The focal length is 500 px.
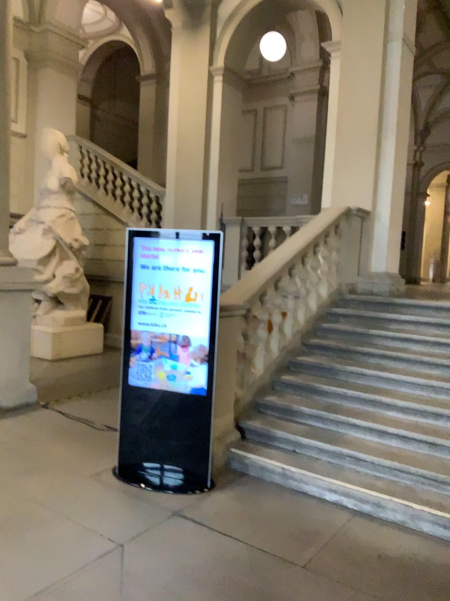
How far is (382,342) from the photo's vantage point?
489 centimetres

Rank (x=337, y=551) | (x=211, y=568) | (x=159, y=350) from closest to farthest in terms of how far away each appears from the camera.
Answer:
(x=211, y=568)
(x=337, y=551)
(x=159, y=350)

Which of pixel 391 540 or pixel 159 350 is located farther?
pixel 159 350

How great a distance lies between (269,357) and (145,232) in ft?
5.85

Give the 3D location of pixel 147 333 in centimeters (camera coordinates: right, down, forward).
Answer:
(-57, 25, 369)

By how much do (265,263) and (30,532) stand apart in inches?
114

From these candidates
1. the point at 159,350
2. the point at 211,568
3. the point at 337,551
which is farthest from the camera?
the point at 159,350

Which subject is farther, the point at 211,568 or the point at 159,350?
the point at 159,350

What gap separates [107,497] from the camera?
3338 millimetres

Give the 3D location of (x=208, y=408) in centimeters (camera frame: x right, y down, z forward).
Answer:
(-13, 80, 365)

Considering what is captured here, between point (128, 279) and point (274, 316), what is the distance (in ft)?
5.34

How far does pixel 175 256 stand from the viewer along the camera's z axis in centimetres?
360

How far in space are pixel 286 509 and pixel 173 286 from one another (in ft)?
5.54

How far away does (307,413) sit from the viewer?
4258 millimetres

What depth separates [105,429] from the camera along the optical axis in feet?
15.0

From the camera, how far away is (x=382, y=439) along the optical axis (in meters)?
3.76

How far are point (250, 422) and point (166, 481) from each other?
3.29ft

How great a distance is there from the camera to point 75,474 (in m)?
3.66

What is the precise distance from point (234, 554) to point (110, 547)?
2.25 ft

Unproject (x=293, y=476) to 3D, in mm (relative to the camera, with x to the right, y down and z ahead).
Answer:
(481, 1275, 3605)

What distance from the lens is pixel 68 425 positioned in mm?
4645

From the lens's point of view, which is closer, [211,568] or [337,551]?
[211,568]

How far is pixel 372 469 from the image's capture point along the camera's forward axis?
11.6ft
